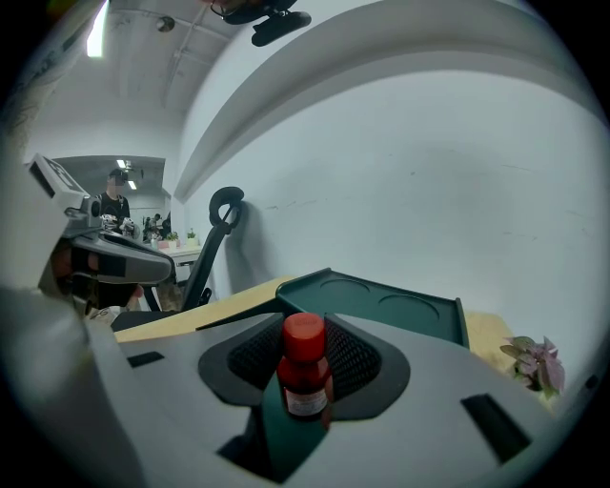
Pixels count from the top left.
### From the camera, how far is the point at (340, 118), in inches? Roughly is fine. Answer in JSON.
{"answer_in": 13}

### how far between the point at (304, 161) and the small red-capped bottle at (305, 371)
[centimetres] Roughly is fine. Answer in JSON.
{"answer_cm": 49}

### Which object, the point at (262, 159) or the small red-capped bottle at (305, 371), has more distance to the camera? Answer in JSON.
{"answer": "point at (262, 159)"}

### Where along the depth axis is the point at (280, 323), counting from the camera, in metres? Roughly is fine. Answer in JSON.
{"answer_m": 0.10}

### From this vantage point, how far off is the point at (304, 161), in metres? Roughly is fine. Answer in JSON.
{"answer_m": 0.42}

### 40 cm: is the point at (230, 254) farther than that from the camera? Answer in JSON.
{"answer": true}

